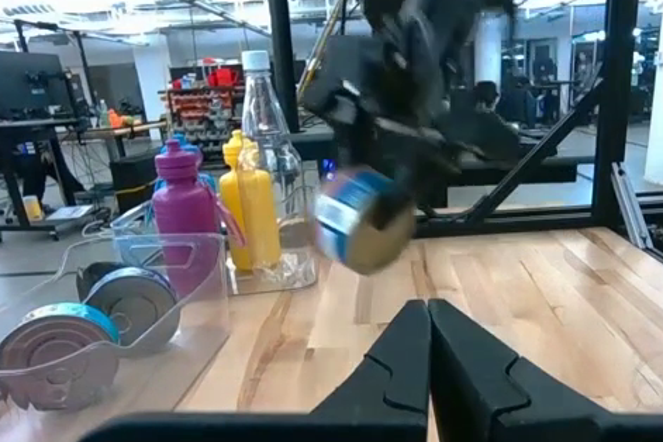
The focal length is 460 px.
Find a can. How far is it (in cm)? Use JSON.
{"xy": [59, 377], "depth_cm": 37.5}
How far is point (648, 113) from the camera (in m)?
4.574
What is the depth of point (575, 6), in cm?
417.7
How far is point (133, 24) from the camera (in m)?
4.634
